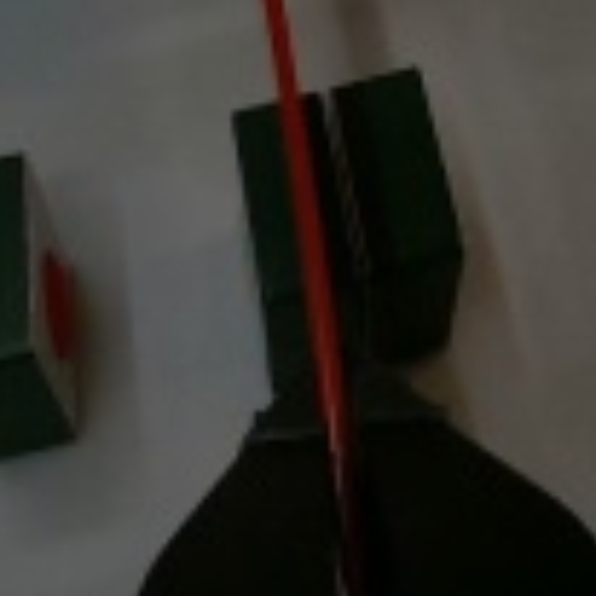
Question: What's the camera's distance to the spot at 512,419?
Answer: Around 20.3 centimetres

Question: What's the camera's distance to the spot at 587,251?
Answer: Around 21.6 centimetres

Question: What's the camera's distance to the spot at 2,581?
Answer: Around 19.9 centimetres

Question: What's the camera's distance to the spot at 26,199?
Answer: Around 19.4 centimetres

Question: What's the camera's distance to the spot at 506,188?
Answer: Around 22.3 centimetres

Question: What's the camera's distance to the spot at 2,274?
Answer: Around 18.7 centimetres

